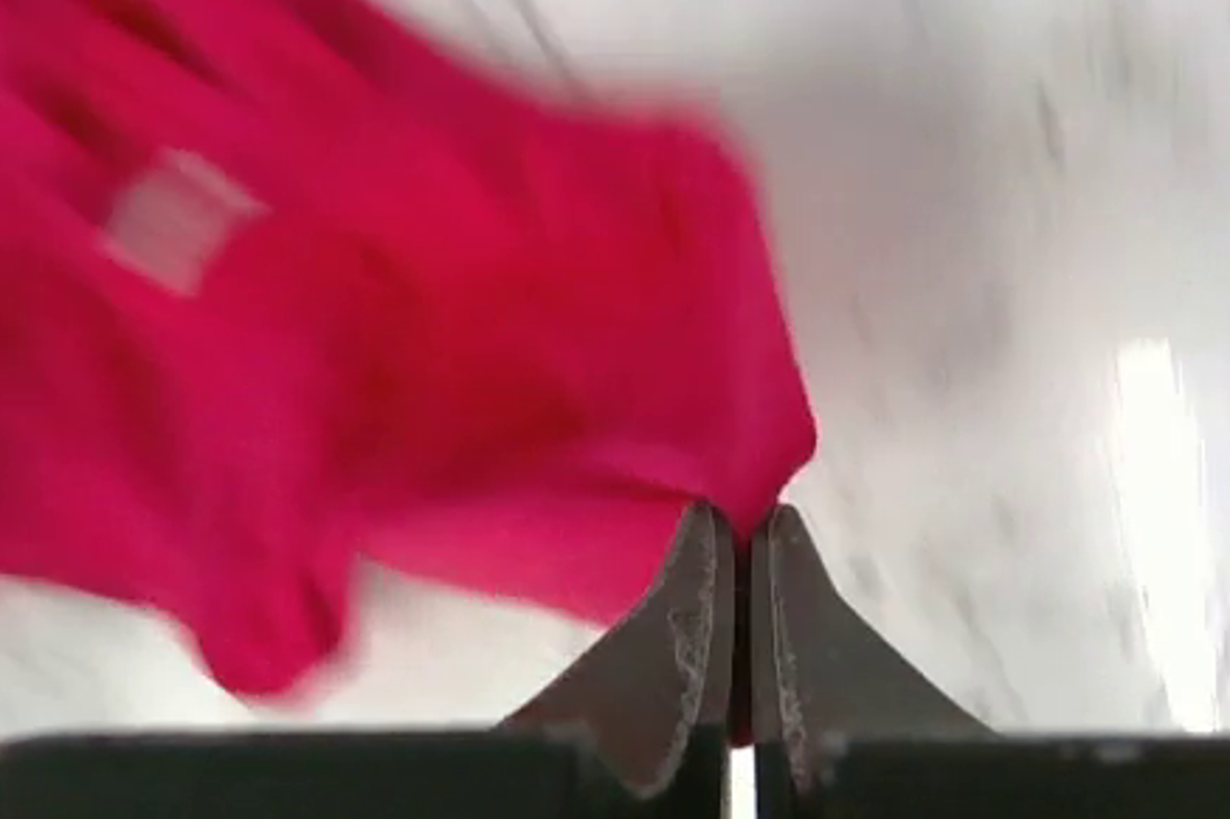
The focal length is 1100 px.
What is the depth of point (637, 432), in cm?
34.7
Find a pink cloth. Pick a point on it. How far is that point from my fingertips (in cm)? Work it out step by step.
Where the fingertips would meet: at (746, 528), depth ≈ 14.9 cm
Pink cloth: at (488, 336), depth ≈ 35.7 cm
Forward = object depth - fingertip depth = 35.7 - 14.9 = 20.8 cm
Right of the fingertips ≈ -8.6 cm
Down from the fingertips ≈ -3.3 cm
Total distance = √(forward² + right² + down²) = √(20.8² + (-8.6)² + (-3.3)²) = 22.7 cm
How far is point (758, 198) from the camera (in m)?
0.38
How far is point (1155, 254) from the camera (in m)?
0.35
